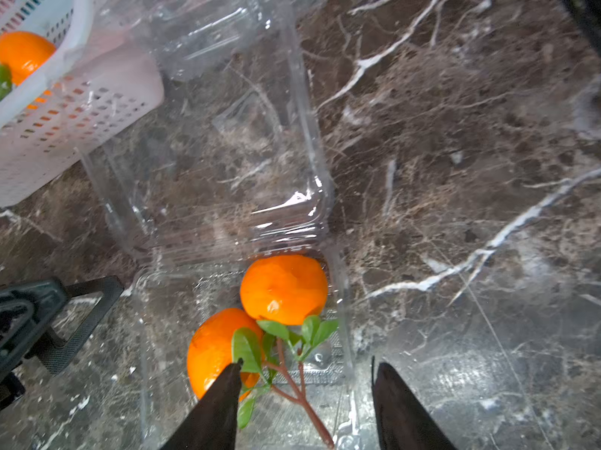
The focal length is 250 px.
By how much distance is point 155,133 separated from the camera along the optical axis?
11.14 inches

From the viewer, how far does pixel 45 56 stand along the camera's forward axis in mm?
269

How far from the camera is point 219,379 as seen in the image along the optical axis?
3.20 inches

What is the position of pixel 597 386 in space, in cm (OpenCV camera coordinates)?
(18.9, 9.6, 15.4)

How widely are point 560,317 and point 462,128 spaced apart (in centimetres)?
13.7

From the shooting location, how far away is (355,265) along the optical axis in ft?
0.678

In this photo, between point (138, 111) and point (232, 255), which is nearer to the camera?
point (232, 255)

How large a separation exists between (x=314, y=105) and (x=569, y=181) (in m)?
0.192

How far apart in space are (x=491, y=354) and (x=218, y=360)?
190 mm

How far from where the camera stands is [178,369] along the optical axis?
25.6cm

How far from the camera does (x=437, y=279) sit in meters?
0.187

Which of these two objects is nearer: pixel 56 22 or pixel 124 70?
pixel 124 70

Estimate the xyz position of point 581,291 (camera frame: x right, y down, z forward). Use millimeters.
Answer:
(183, 41, 160)

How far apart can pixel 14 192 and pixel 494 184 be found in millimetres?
496

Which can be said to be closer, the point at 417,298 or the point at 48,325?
the point at 48,325

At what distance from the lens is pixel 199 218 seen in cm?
25.9

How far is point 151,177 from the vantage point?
28.1 cm

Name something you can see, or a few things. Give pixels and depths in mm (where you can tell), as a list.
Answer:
- clear ribbed plastic clamshell container (340, 312)
- dark brown marble tabletop (494, 156): 180 mm
- green leafy twig (297, 390)
